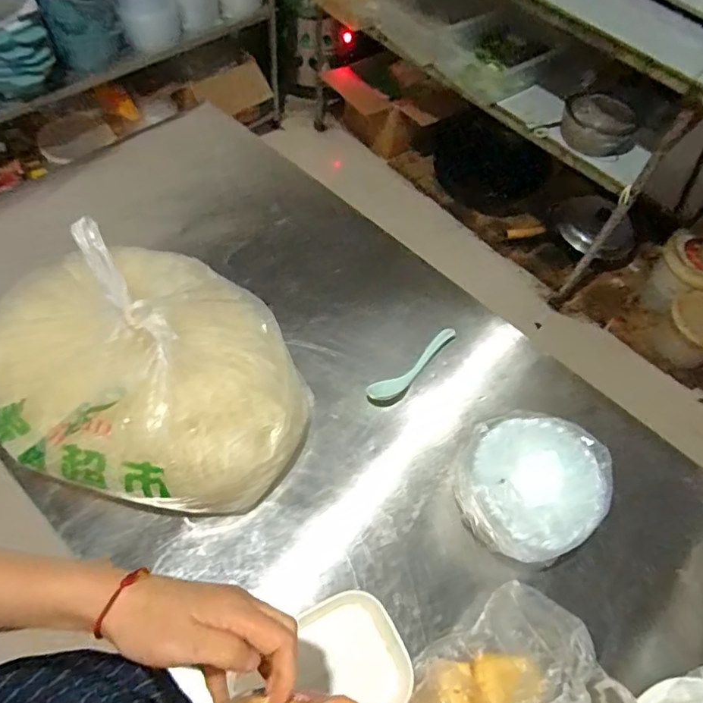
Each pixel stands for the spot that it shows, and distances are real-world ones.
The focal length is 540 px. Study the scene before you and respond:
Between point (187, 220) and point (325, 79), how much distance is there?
1605 mm

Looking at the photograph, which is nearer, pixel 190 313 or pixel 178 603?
pixel 178 603

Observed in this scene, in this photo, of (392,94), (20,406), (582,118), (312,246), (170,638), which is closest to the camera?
(170,638)

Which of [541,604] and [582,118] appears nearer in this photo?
[541,604]

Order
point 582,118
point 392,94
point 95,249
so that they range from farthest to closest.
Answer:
point 392,94, point 582,118, point 95,249

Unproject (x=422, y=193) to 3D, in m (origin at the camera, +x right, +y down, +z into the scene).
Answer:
(0.292, -0.648, 2.187)

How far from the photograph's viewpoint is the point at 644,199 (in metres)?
1.94

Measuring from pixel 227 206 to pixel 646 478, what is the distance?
0.72m

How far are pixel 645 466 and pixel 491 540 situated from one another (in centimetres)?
24.2

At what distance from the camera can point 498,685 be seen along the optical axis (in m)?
0.53

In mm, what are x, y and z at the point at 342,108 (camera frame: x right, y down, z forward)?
(-36, -1000, 2215)

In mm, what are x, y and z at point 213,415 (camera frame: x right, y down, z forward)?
(-142, 66, 567)

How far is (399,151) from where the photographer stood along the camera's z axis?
86.24 inches

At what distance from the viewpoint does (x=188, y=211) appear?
848 millimetres

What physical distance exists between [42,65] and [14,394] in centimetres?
116.8

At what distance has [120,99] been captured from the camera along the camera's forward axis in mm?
1660

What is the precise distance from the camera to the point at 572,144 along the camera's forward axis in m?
1.49

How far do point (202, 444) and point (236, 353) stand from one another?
0.11 m

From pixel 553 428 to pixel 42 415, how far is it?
1.829ft

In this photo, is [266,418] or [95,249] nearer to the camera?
[95,249]

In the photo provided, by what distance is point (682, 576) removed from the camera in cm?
62.1

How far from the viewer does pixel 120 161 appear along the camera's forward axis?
2.941 ft

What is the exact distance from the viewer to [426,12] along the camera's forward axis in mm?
1633
